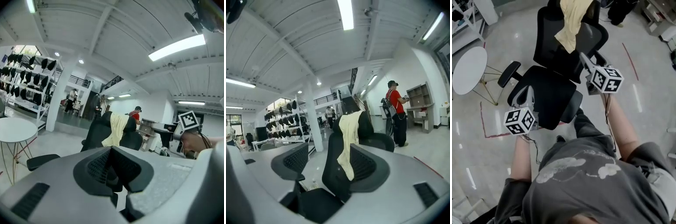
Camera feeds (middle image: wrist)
how far is the clothing @ x=349, y=140 from the spot at pixel x=374, y=75 in real life
Measure in centimetres. No need to be exact. -> 354
I'd like the distance from the camera to the spot at pixel x=331, y=74. Measure in centimetres. No need to be exact. -> 220
Looking at this photo, what's the depth of the clothing @ x=349, y=140 (centimetres)? No need to be exact. -> 37
For the log: distance between the spot at pixel x=331, y=74 and the spot at pixel x=362, y=80 (centimetres)? No need to be exact. -> 203
Tell me how far into the scene the spot at pixel x=364, y=131 sits, measured from the camera. Measure in centimetres. No need to be exact. -> 35
farther from camera: the spot at pixel x=374, y=75 than the spot at pixel x=296, y=64? -> Yep.
Is the camera closer to the spot at pixel x=362, y=80 than to the spot at pixel x=307, y=73? -> Nope.
Work out how far the spot at pixel x=315, y=142 is from the camera's viewpoint. Measure in centimetres. No need to be exact. -> 201
